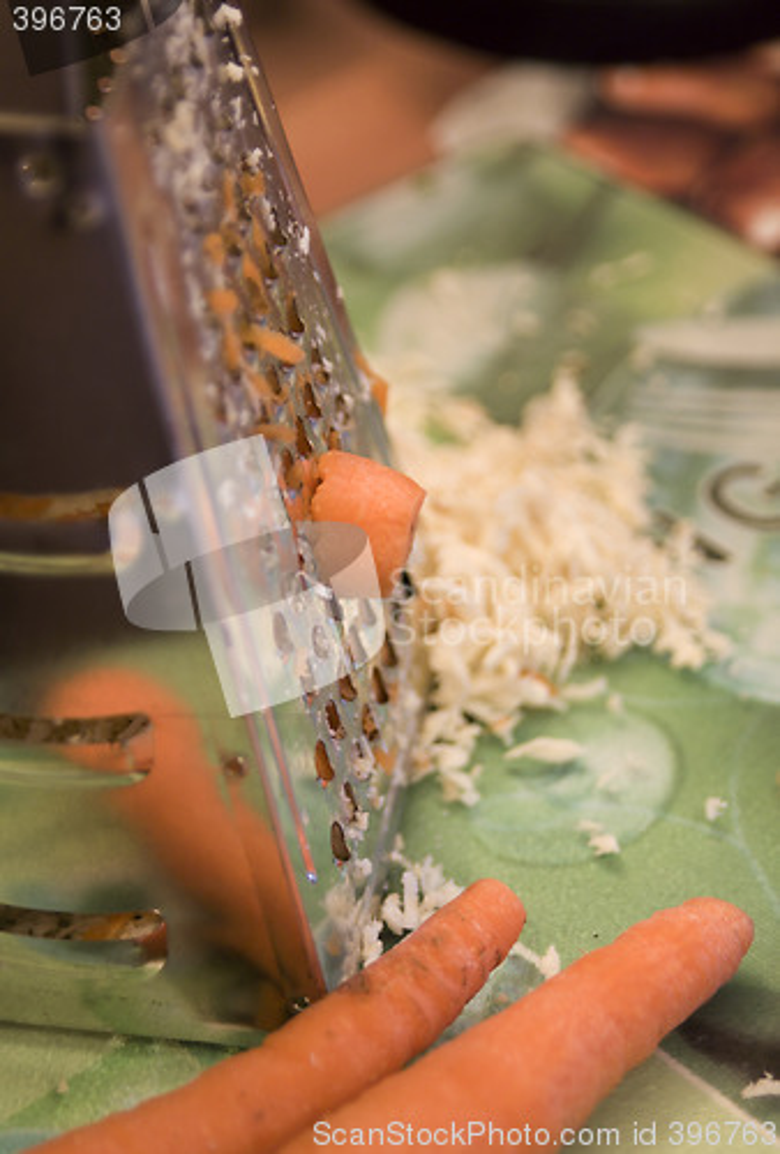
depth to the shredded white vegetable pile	54 centimeters
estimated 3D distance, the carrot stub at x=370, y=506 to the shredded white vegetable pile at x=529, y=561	11 centimeters
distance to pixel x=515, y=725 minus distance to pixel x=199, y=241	13 centimeters
